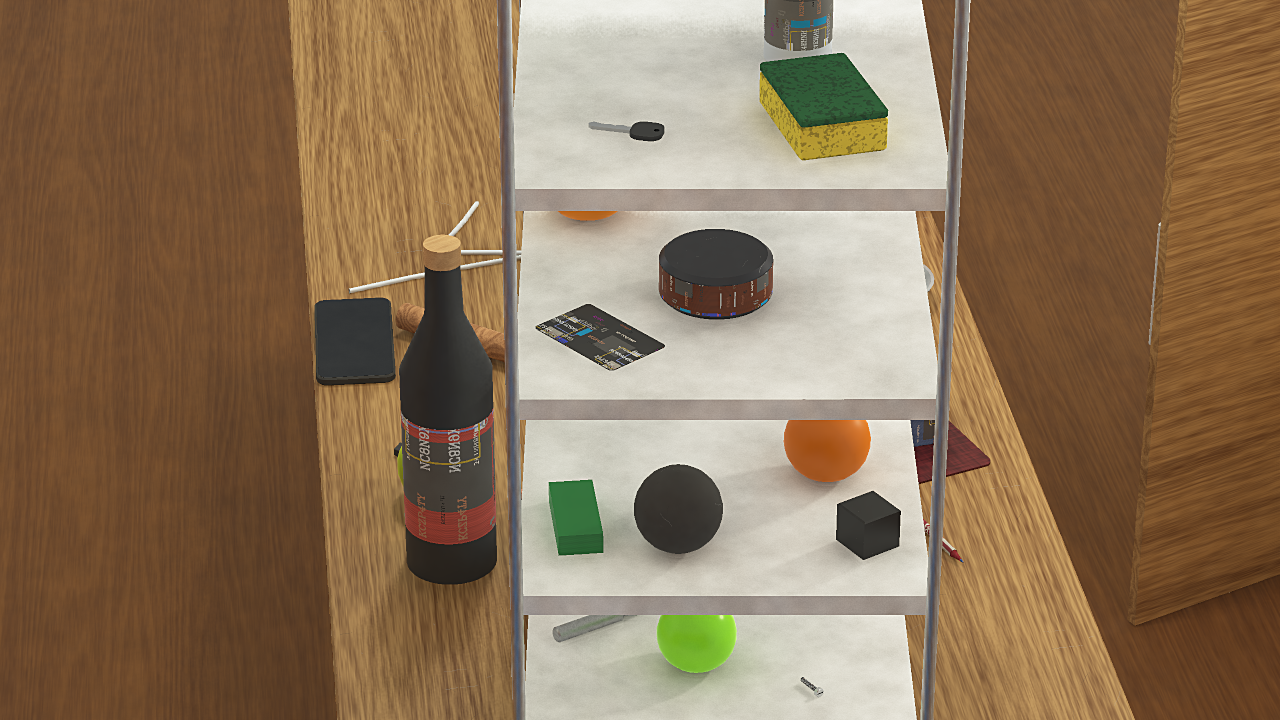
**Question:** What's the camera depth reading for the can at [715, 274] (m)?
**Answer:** 2.57

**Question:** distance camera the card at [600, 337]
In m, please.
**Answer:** 2.56

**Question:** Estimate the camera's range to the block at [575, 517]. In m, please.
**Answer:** 2.63

